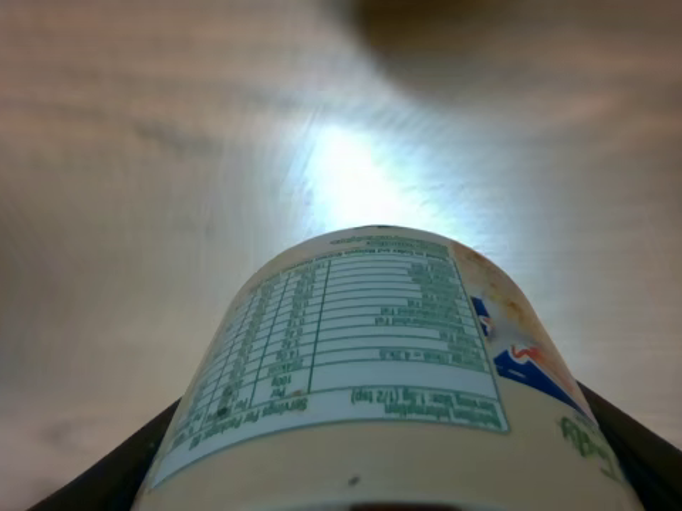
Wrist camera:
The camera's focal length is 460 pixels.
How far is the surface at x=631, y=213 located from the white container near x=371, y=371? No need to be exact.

15 cm

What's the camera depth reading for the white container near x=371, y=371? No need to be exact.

6 cm

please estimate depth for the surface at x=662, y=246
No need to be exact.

17 cm

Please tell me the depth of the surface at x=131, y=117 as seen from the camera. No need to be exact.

17 cm

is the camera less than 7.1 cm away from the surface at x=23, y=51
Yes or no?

no

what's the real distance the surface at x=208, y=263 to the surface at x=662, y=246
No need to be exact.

19 cm

